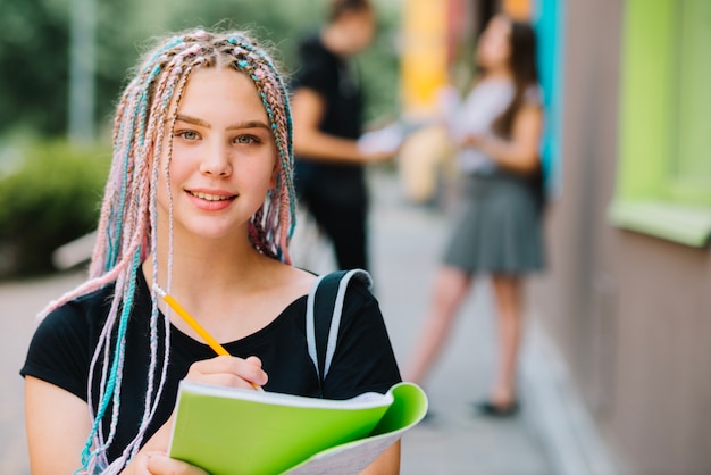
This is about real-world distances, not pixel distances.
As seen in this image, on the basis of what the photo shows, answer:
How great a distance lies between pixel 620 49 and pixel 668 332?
143cm

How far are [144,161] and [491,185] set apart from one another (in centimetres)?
374

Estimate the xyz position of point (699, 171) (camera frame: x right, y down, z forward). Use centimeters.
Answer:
(125, -24, 375)

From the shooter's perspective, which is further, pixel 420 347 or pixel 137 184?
pixel 420 347

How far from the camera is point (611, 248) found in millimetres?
4543

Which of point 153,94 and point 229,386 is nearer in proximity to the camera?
point 229,386

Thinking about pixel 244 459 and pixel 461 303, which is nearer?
pixel 244 459

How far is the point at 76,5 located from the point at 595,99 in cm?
2909

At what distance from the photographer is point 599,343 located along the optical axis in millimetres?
4762

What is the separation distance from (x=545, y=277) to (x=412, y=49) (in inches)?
836

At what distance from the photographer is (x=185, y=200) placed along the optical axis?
179 cm

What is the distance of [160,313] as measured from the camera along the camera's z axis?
5.96ft

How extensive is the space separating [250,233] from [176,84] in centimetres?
38

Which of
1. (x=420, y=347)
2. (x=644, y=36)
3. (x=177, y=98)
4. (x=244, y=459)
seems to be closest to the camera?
(x=244, y=459)

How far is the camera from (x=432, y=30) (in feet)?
84.5

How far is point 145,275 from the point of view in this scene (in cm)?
189

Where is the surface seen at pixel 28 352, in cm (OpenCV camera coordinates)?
(-56, 20, 177)

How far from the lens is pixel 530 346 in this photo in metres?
7.22

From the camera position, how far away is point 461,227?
539 centimetres

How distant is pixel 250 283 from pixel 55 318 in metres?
0.35

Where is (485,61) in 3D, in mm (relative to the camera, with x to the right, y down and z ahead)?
(685, -924, 5418)

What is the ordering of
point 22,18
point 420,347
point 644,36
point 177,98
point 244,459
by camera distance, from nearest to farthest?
point 244,459, point 177,98, point 644,36, point 420,347, point 22,18

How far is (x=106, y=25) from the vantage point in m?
36.1
